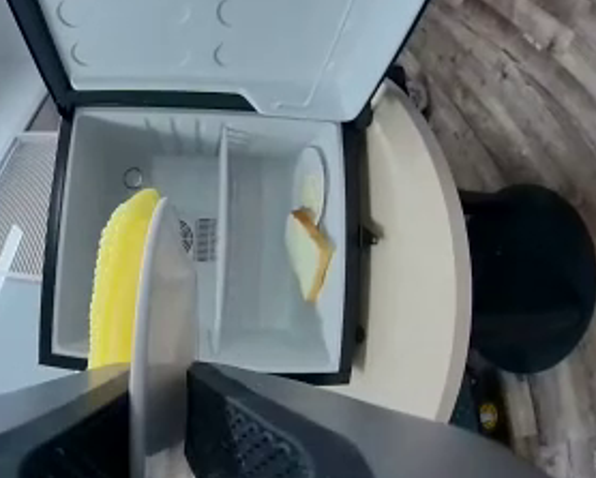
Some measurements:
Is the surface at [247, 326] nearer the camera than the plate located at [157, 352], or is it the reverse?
the plate located at [157, 352]
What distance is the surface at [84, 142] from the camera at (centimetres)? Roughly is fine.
about 39 cm
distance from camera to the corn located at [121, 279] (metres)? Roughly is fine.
about 0.11 m
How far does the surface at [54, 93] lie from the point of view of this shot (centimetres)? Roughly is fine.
about 31 cm
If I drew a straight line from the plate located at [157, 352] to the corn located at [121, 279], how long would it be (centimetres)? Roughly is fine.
about 4 cm
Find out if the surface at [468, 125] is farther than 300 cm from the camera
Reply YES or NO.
NO
